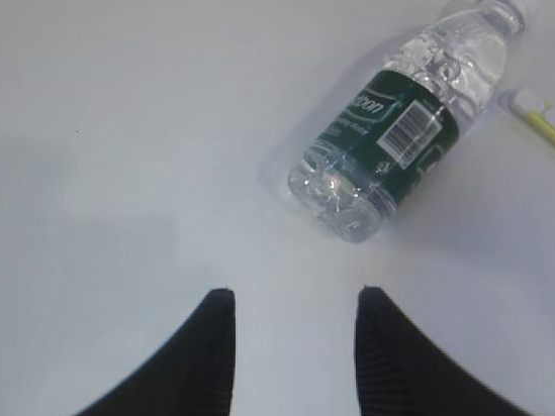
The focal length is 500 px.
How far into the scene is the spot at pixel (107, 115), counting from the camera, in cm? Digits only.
33.6
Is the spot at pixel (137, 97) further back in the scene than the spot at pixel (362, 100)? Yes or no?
Yes
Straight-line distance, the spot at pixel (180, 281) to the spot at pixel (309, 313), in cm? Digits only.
8.2
